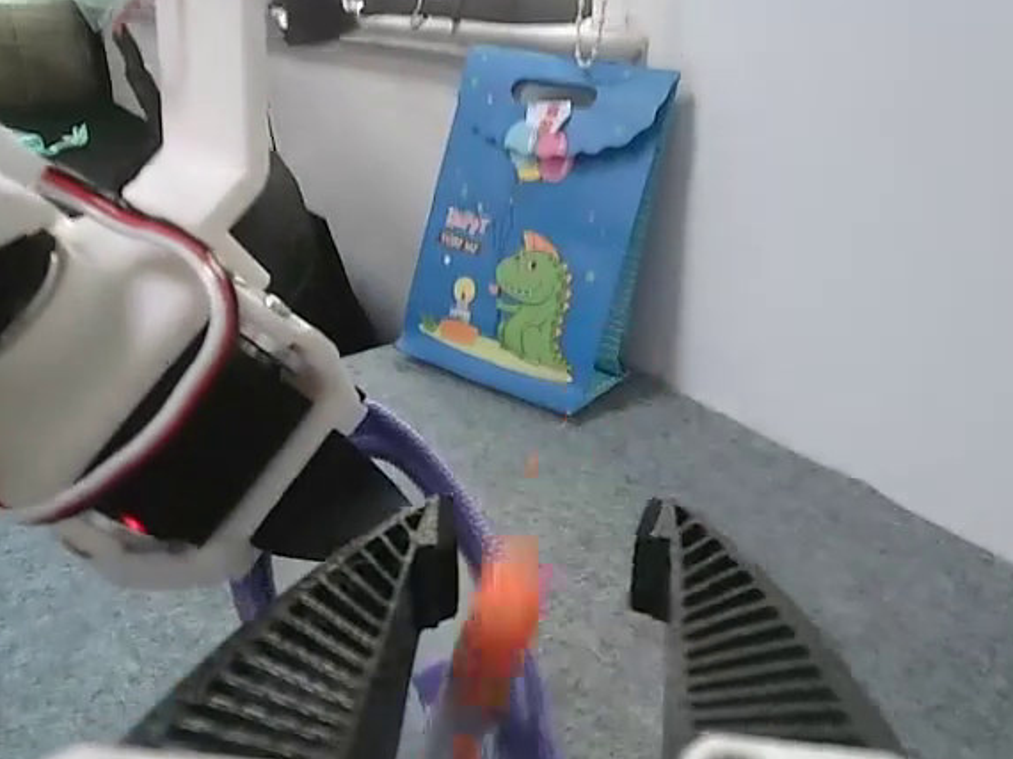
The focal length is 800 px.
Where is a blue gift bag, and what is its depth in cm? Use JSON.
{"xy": [537, 231], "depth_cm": 59.5}
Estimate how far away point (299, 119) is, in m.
0.939
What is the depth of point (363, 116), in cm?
83.1
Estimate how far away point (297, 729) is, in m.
0.086
